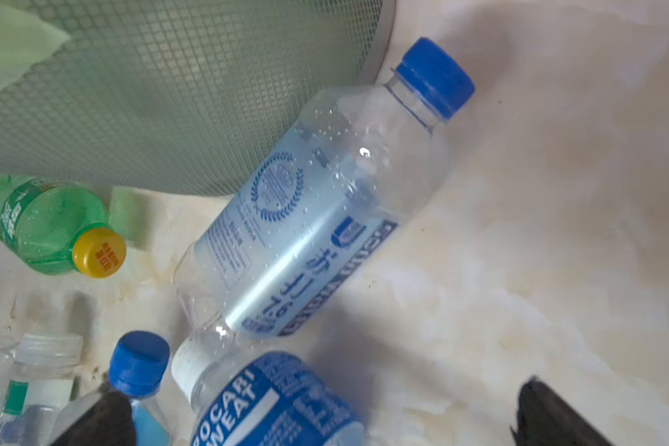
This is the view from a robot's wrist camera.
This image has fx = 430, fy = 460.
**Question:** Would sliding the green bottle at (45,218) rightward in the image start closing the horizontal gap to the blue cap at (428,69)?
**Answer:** Yes.

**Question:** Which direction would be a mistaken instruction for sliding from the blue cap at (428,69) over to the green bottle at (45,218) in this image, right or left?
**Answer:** Right.

